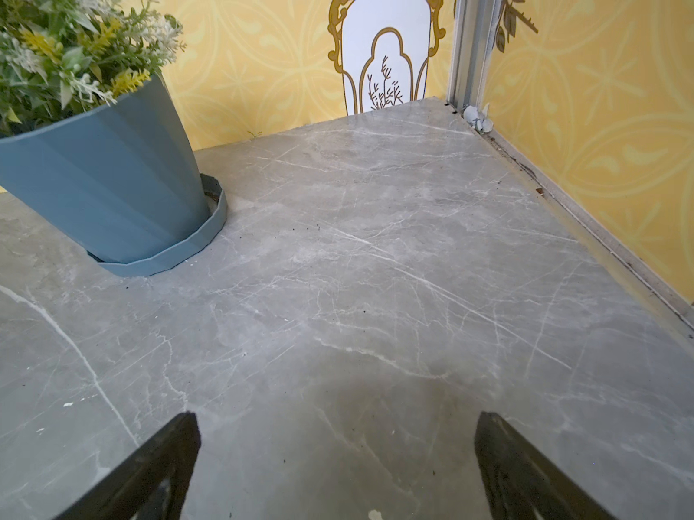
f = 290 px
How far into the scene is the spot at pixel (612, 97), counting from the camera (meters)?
about 0.265 meters
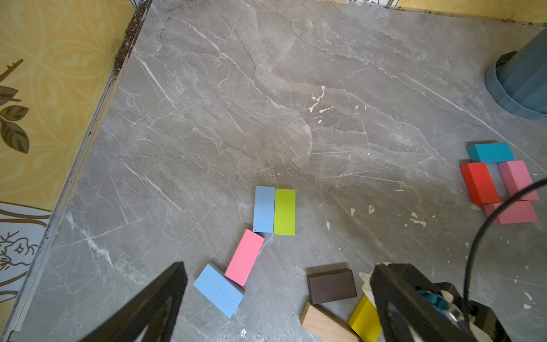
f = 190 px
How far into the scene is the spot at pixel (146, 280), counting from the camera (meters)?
about 0.255 meters
